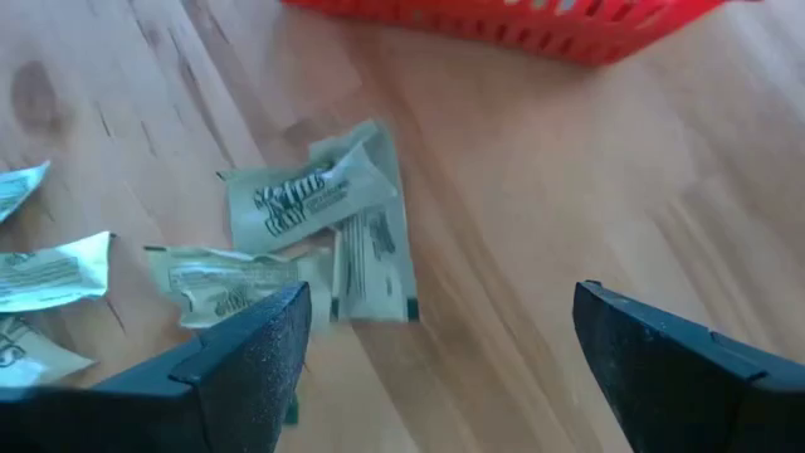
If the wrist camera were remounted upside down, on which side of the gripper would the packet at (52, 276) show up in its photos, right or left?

right

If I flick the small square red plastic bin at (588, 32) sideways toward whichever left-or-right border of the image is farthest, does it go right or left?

left

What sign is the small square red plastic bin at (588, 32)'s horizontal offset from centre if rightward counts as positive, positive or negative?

positive

